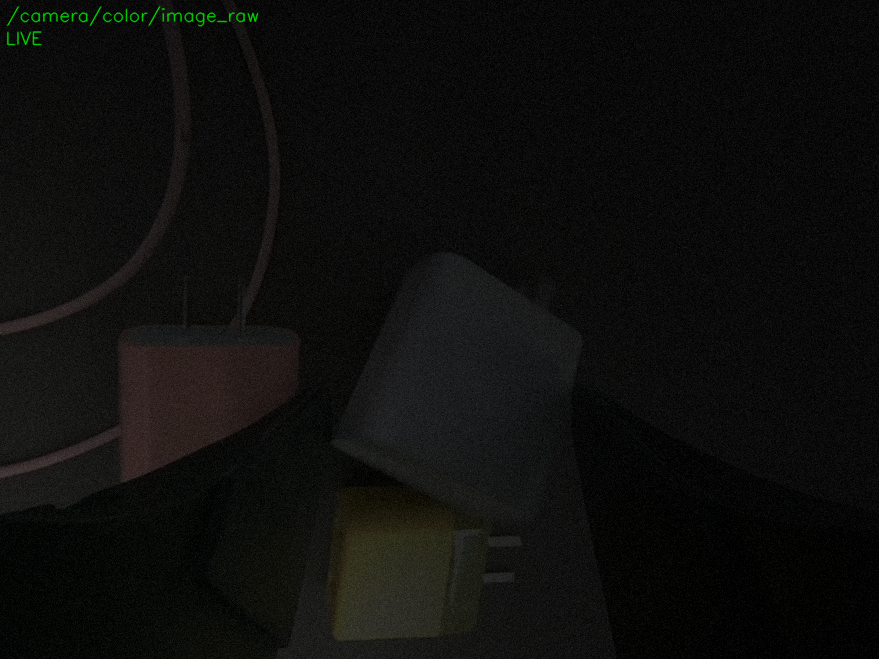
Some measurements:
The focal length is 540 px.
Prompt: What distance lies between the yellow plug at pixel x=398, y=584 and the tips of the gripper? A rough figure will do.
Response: 0.05 m

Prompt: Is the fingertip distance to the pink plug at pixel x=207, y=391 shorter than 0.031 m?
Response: Nope

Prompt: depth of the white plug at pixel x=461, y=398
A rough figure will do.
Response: 0.13 m

